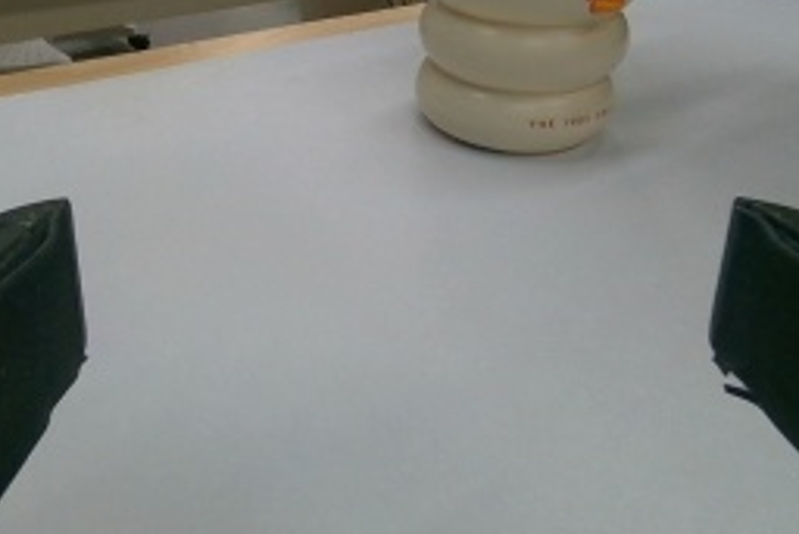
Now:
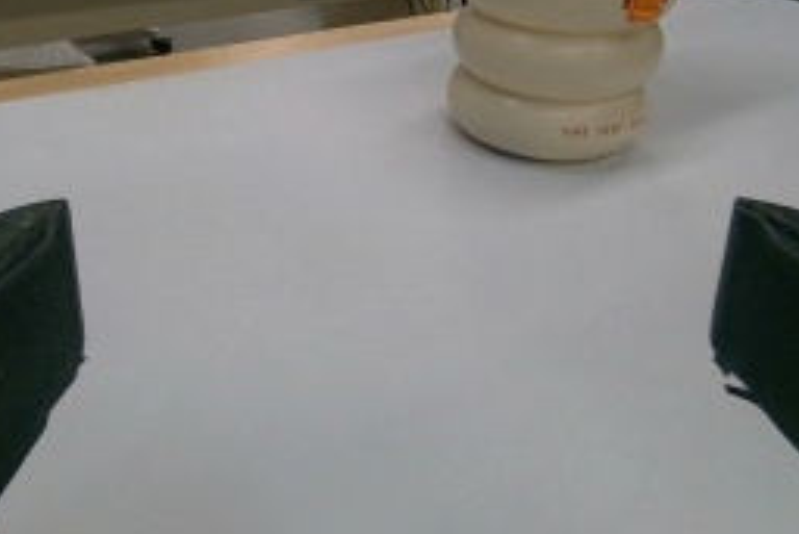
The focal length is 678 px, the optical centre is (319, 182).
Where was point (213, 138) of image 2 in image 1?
[180, 137]
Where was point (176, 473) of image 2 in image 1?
[134, 481]
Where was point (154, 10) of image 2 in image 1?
[129, 7]
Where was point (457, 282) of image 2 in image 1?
[423, 278]
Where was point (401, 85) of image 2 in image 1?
[371, 79]
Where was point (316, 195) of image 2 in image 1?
[283, 192]
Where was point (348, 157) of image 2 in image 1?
[316, 154]
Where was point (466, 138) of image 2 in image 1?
[436, 132]
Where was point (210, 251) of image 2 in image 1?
[174, 252]
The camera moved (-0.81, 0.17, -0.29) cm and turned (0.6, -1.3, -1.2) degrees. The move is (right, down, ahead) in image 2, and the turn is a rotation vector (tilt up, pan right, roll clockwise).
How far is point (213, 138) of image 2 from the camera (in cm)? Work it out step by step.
Match in image 1: (180, 137)
Lens distortion: small
With the camera's turn undone = (180, 137) rotated by (-0.6, 1.3, 1.2) degrees = (197, 142)
Shift in x = 197 − 213 = -16 px
Pixels from centre = 197 − 319 = -122 px
Depth = (focal length × move right − pixels from centre × move ahead) / shift = (678 × (-0.81) − (-122) × (-0.29)) / (-16) = (-549.18 − 35.38) / (-16) = -584.56 / (-16) = 36.5 cm
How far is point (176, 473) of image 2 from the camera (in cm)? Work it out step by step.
Match in image 1: (134, 481)
Lens distortion: small
With the camera's turn undone = (134, 481) rotated by (-0.6, 1.3, 1.2) degrees = (143, 484)
Shift in x = 143 − 176 = -33 px
Pixels from centre = 143 − 319 = -176 px
Depth = (focal length × move right − pixels from centre × move ahead) / shift = (678 × (-0.81) − (-176) × (-0.29)) / (-33) = (-549.18 − 51.04) / (-33) = -600.22 / (-33) = 18.2 cm
